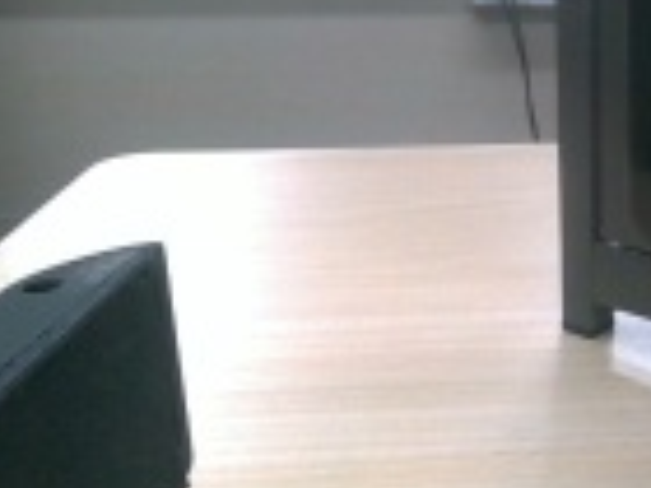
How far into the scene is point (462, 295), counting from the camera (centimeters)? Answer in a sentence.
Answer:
Relative to the camera, point (462, 295) sits at a depth of 20.7 centimeters.
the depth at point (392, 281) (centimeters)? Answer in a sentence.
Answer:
The camera is separated from point (392, 281) by 21.7 centimeters.
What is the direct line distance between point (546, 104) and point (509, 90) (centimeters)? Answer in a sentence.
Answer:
The direct distance between point (546, 104) and point (509, 90) works out to 6.5 centimeters.
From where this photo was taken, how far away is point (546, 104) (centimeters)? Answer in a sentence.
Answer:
Point (546, 104) lies at roughly 158.8 centimeters from the camera.
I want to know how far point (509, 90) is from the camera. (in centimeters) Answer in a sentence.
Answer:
Measured from the camera, point (509, 90) is 158.6 centimeters away.
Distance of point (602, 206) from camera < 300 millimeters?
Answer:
yep
